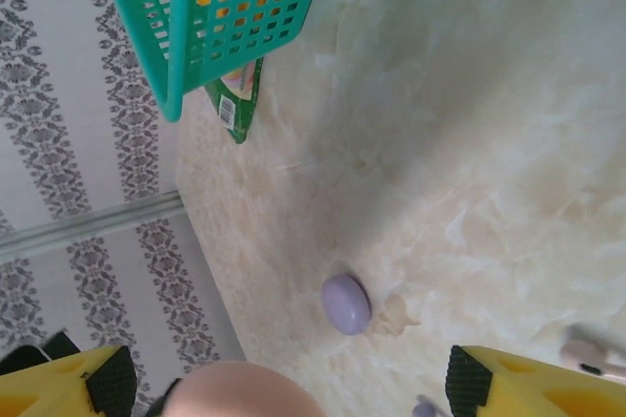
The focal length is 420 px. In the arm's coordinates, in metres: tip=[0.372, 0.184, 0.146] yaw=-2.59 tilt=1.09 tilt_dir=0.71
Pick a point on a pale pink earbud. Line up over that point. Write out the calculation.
Pale pink earbud: at (585, 357)
Going straight down, the gripper lands at: (625, 210)
Error right in the image ≈ 0.014 m (measured parallel to the ground, though from here the point appears left of the landing spot)
Error up in the image ≈ -0.064 m
Image right, in the arm's axes = (cos(yaw), sin(yaw)) = (cos(-2.59), sin(-2.59)) = (-0.852, -0.524)
Image up, in the arm's axes = (-sin(yaw), cos(yaw)) = (0.524, -0.852)
Move = error right * image right + error up * image up = 0.014 * (-0.852, -0.524) + (-0.064) * (0.524, -0.852) = (-0.045, 0.047) m
New position = tip + move = (0.372, 0.184) + (-0.045, 0.047) = (0.327, 0.231) m
Distance to move = sqrt((-0.045)^2 + 0.047^2) = 0.065 m
Lined up before moving (within 0.02 m)? 0.065 >= 0.02, so no
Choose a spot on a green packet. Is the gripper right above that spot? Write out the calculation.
Green packet: at (234, 92)
Going straight down, the gripper lands at: (625, 210)
Error right in the image ≈ -0.309 m
Error up in the image ≈ -0.040 m (measured parallel to the ground, though from here the point appears above the landing spot)
Image right, in the arm's axes = (cos(yaw), sin(yaw)) = (cos(-2.59), sin(-2.59)) = (-0.852, -0.524)
Image up, in the arm's axes = (-sin(yaw), cos(yaw)) = (0.524, -0.852)
Move = error right * image right + error up * image up = -0.309 * (-0.852, -0.524) + (-0.040) * (0.524, -0.852) = (0.242, 0.196) m
New position = tip + move = (0.372, 0.184) + (0.242, 0.196) = (0.614, 0.380) m
Distance to move = sqrt(0.242^2 + 0.196^2) = 0.311 m
Lined up (within 0.02 m)? 0.311 >= 0.02, so no
